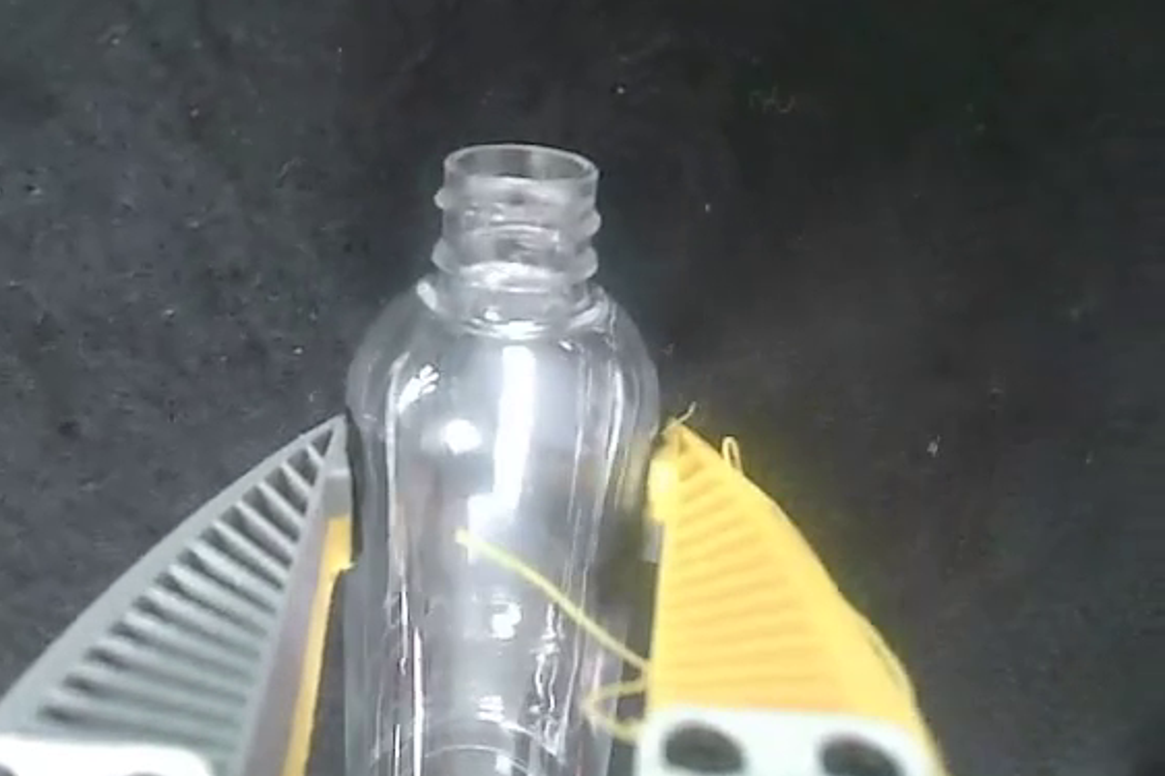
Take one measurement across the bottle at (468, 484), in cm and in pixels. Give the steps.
Actual span ≈ 3.6 cm
Edge pixels: (356, 482), (642, 488)
Apparent span = √((642 − 356)² + (488 − 482)²) = 286 px
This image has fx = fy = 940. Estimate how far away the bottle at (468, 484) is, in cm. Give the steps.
Distance = focal length × actual span / apparent span = 940 × 3.6 / 286 = 11.8 cm
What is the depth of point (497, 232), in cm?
11.1
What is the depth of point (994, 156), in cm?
13.0
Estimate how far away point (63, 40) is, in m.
0.122
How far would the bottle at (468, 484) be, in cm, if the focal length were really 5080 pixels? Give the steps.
Distance = focal length × actual span / apparent span = 5080 × 3.6 / 286 = 63.9 cm
